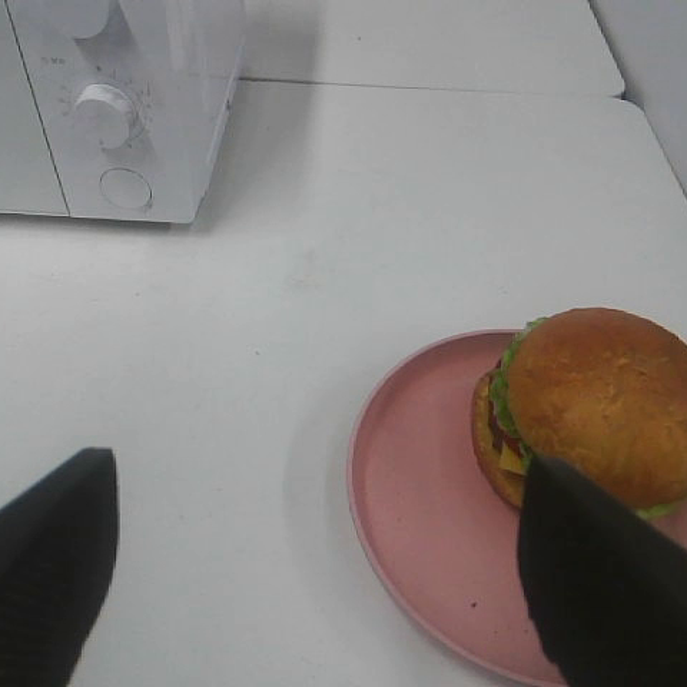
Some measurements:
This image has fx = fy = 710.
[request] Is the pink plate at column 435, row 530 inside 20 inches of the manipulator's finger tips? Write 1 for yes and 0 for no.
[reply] 1
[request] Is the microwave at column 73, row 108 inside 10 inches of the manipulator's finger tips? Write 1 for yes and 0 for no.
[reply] 0
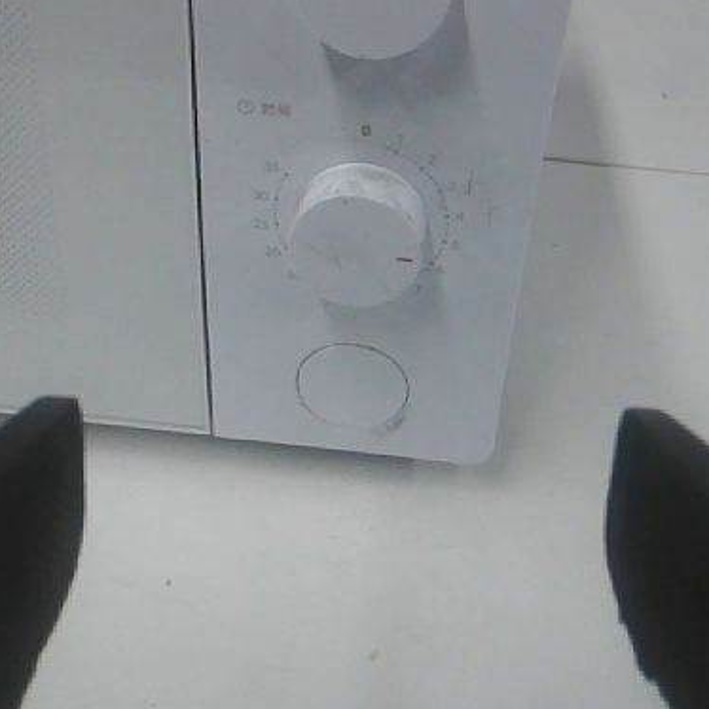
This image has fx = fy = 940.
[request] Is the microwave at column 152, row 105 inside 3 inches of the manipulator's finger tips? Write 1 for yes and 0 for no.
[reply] 0
